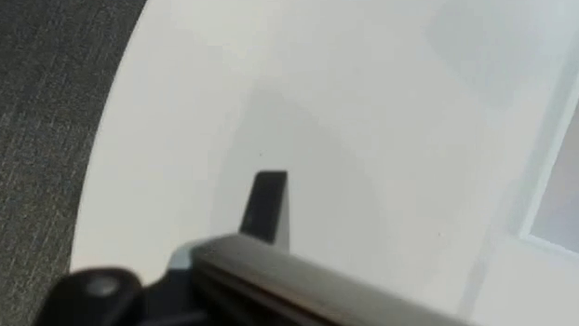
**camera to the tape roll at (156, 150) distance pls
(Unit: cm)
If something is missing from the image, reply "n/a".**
n/a

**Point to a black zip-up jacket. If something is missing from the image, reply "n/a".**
n/a

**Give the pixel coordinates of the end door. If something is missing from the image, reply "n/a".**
n/a

**What's the camera's distance to the round white bench at (343, 5), in cm? If something is missing from the image, reply "n/a".**
roughly 40.8 centimeters

